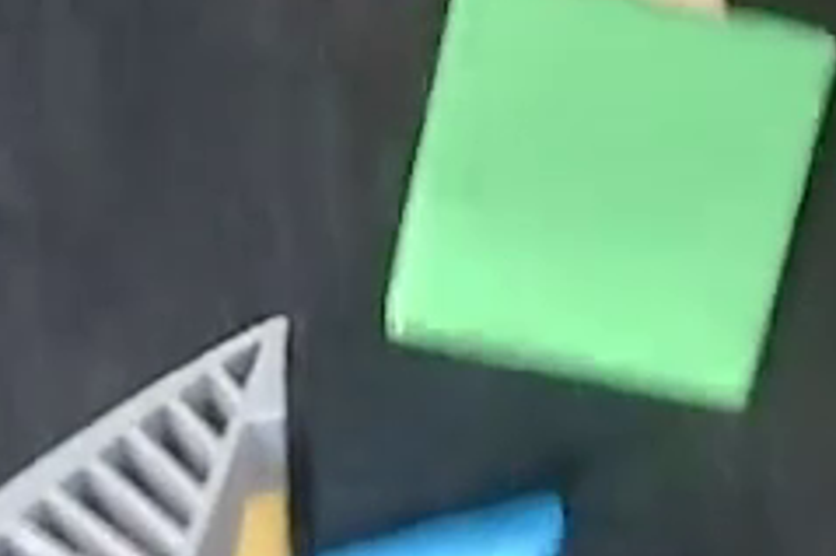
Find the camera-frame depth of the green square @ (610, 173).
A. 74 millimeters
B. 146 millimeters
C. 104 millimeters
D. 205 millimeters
B.
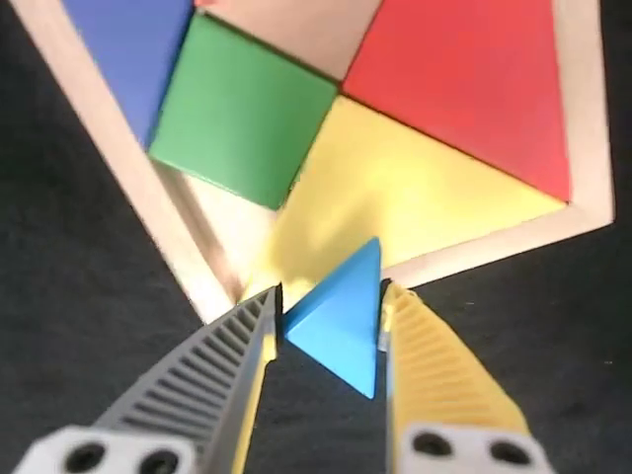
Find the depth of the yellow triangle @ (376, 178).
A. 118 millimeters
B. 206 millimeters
A.
